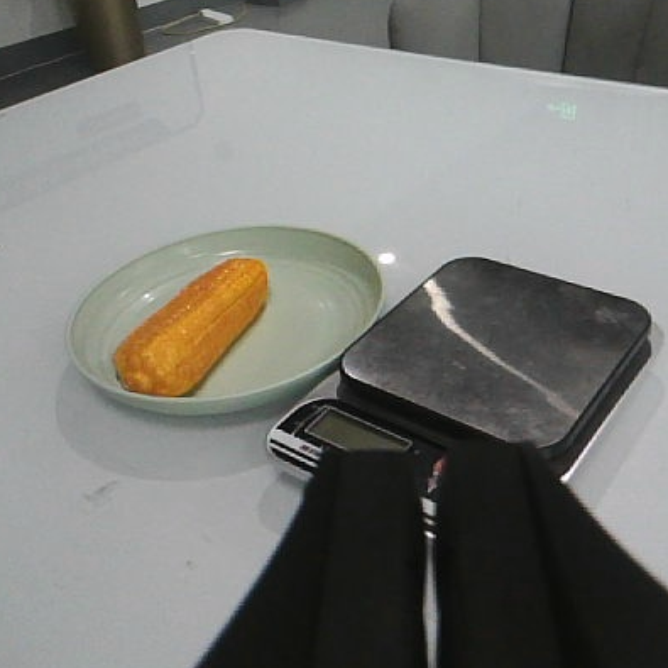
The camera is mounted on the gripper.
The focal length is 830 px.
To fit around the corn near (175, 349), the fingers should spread 45 mm.
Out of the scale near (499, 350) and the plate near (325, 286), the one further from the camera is the plate.
